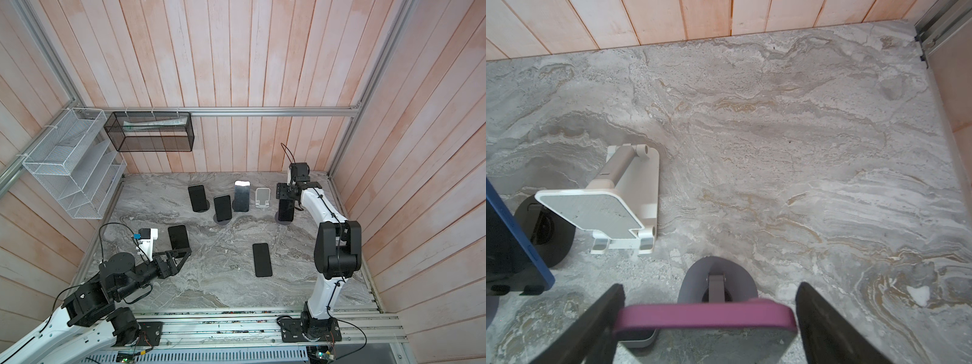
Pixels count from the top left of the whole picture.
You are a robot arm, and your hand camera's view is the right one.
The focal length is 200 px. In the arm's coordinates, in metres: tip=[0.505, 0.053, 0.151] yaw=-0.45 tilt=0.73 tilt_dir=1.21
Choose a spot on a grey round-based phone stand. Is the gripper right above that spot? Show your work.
Grey round-based phone stand: at (697, 276)
Where the gripper would land: (707, 294)
Error right in the picture ≈ -0.022 m
Error up in the picture ≈ -0.016 m (measured in the arm's xy plane; from this camera angle, the point appears above the landing spot)
Picture right, in the arm's axes = (cos(yaw), sin(yaw)) = (cos(-0.45), sin(-0.45)) = (0.900, -0.435)
Picture up, in the arm's axes = (-sin(yaw), cos(yaw)) = (0.435, 0.900)
Move = error right * picture right + error up * picture up = -0.022 * (0.900, -0.435) + (-0.016) * (0.435, 0.900) = (-0.027, -0.005) m
Goal = tip + move = (0.505, 0.053) + (-0.027, -0.005) = (0.478, 0.048) m
Distance to move = sqrt((-0.027)^2 + (-0.005)^2) = 0.027 m
Lined up (within 0.02 m)? 0.027 >= 0.02, so no
